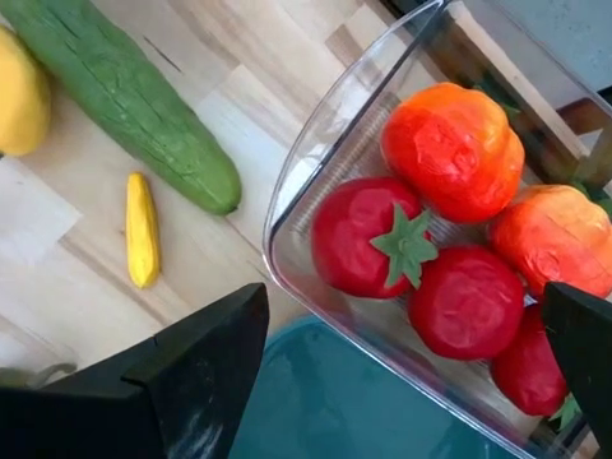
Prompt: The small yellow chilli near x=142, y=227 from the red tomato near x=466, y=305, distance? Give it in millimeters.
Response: About 187 millimeters.

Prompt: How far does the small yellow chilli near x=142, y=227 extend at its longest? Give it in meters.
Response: My estimate is 0.067 meters.

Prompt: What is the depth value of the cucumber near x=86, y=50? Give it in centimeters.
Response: That's 20.9 centimeters.

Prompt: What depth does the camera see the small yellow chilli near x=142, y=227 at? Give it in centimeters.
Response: About 23.7 centimeters from the camera.

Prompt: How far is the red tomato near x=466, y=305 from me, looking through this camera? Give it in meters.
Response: Maybe 0.226 meters.

